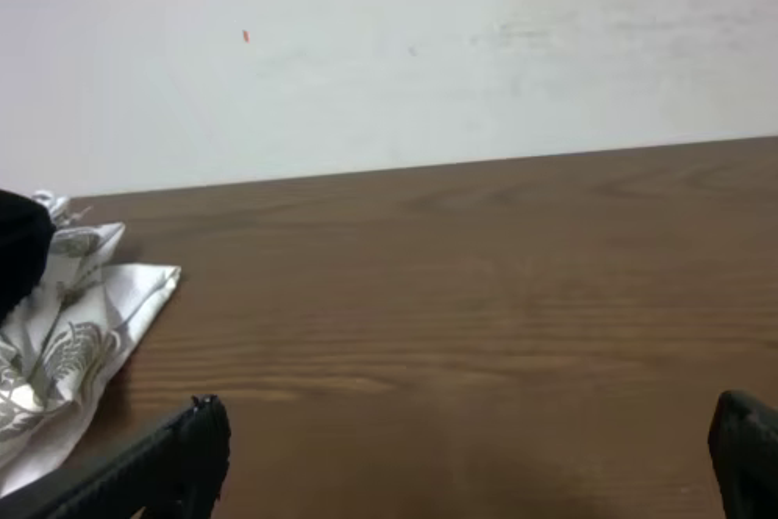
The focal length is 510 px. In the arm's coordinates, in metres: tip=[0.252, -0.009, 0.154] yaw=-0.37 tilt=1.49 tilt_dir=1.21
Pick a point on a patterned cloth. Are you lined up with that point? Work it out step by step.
Patterned cloth: pixel (50, 346)
Going straight down, the gripper lands: below the image
Gap right in the image ≈ -0.277 m
Gap up in the image ≈ 0.181 m
Image right, in the arm's axes = (cos(yaw), sin(yaw)) = (cos(-0.37), sin(-0.37)) = (0.932, -0.362)
Image up, in the arm's axes = (-sin(yaw), cos(yaw)) = (0.362, 0.932)
Move = gap right × image right + gap up × image up = -0.277 × (0.932, -0.362) + 0.181 × (0.362, 0.932) = (-0.193, 0.269) m
New position = tip + move = (0.252, -0.009) + (-0.193, 0.269) = (0.059, 0.260) m
Distance to move = √((-0.193)² + 0.269²) = 0.331 m
Lined up (within 0.02 m)? 0.331 ≥ 0.02, so no
